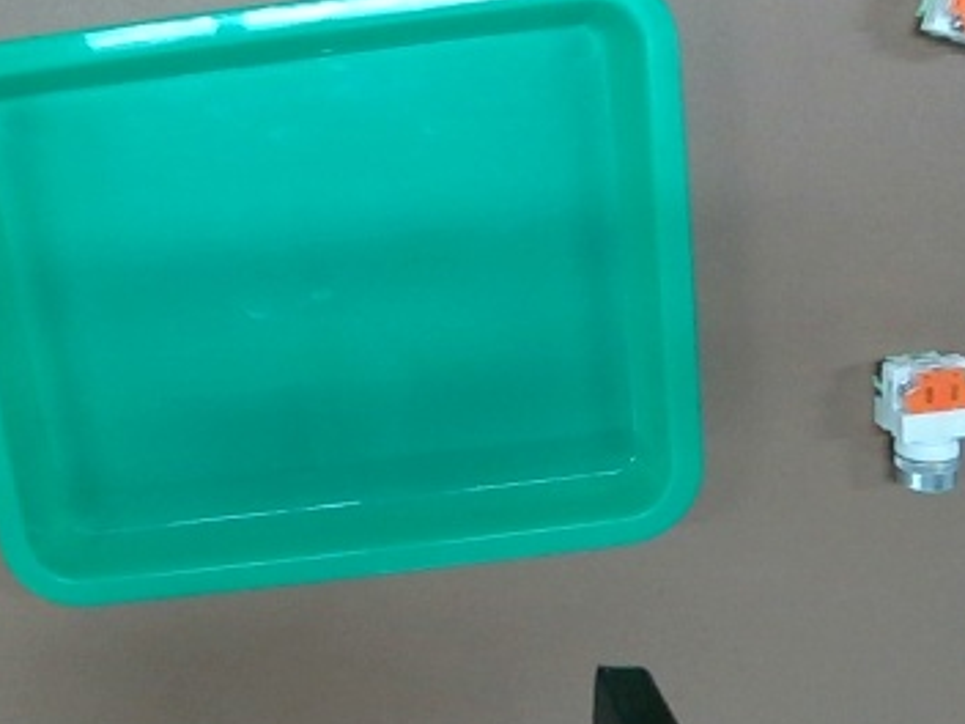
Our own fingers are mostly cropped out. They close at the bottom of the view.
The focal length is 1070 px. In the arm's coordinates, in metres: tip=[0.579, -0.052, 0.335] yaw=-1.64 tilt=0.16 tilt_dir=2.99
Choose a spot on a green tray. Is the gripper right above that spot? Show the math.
Green tray: pixel (316, 283)
Where the gripper would land: (338, 241)
Error right in the image ≈ -0.011 m
Error up in the image ≈ -0.021 m
Image right, in the arm's axes = (cos(yaw), sin(yaw)) = (cos(-1.64), sin(-1.64)) = (-0.069, -0.998)
Image up, in the arm's axes = (-sin(yaw), cos(yaw)) = (0.998, -0.069)
Move = error right × image right + error up × image up = -0.011 × (-0.069, -0.998) + (-0.021) × (0.998, -0.069) = (-0.020, 0.012) m
Target = tip + move = (0.579, -0.052) + (-0.020, 0.012) = (0.559, -0.040) m
Length of the move = √((-0.020)² + 0.012²) = 0.023 m
Lined up (within 0.02 m)? 0.023 ≥ 0.02, so no
